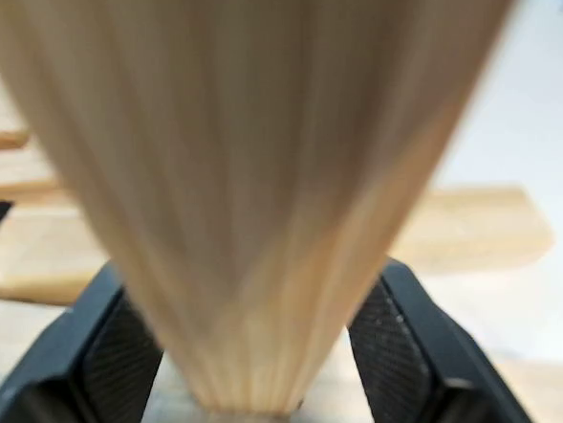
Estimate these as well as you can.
Between the spot at pixel (x=497, y=256) and the spot at pixel (x=39, y=252), the more distant from the lens is the spot at pixel (x=497, y=256).
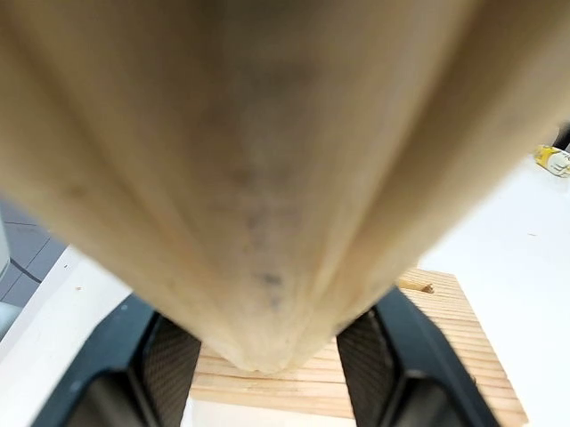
Between the spot at pixel (x=57, y=359) and the spot at pixel (x=191, y=375), the more distant from the lens is the spot at pixel (x=57, y=359).
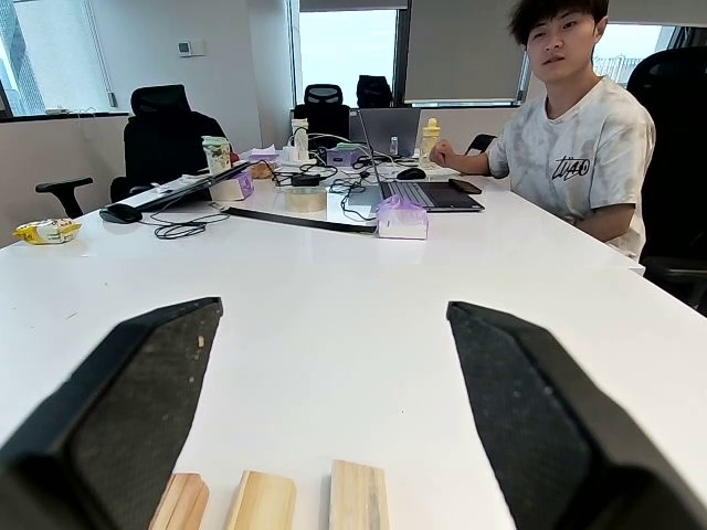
Between the spot at pixel (x=565, y=99) and the spot at pixel (x=37, y=311), the more distant from the lens is the spot at pixel (x=565, y=99).
